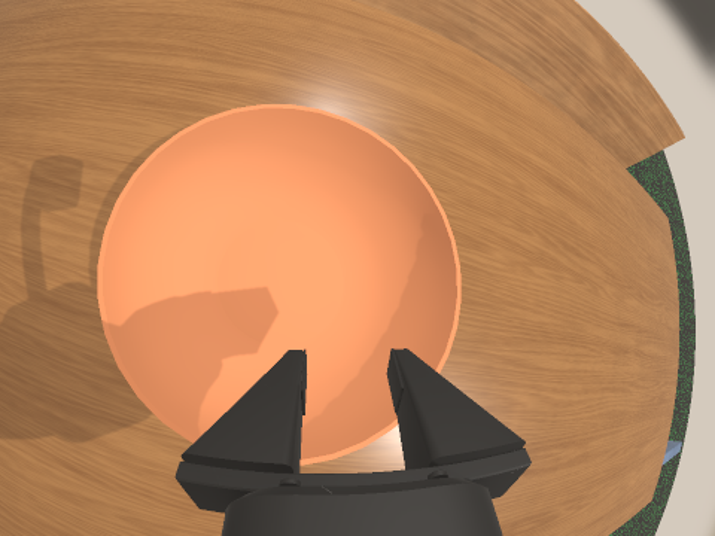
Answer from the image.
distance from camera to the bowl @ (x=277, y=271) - 18.3 centimetres
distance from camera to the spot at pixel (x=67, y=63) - 15.5 centimetres
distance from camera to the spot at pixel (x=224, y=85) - 20.0 centimetres
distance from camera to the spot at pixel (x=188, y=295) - 16.0 centimetres
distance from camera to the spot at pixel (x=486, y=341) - 22.8 centimetres
